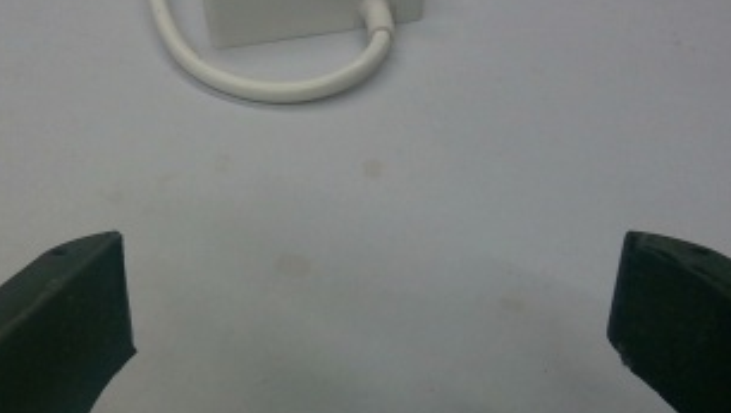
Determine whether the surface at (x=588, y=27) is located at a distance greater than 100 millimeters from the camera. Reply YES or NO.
YES.

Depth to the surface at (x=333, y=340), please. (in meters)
0.130

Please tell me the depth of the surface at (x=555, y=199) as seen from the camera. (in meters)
0.161

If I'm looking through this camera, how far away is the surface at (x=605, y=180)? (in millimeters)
167

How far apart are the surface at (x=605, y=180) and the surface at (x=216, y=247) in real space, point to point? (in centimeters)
12.0

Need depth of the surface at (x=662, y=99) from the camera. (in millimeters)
192

